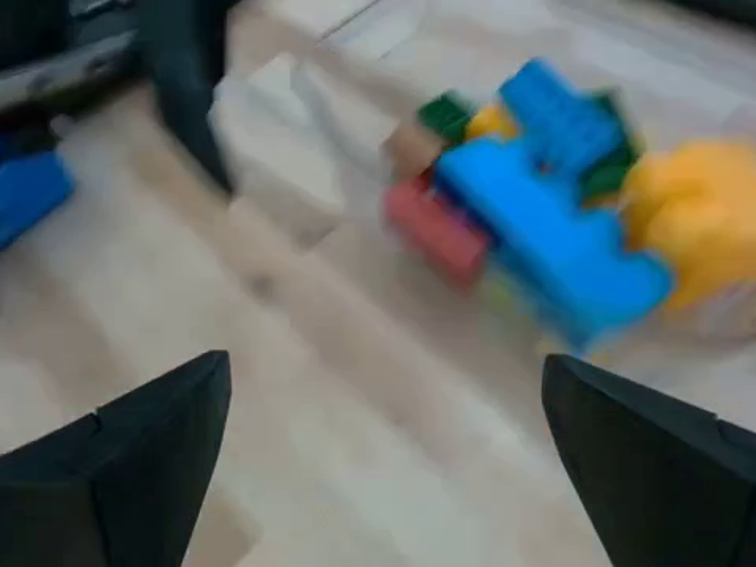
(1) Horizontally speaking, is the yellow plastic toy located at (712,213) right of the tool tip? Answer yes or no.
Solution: Yes
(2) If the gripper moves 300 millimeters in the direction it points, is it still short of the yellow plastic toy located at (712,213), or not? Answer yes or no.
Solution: No
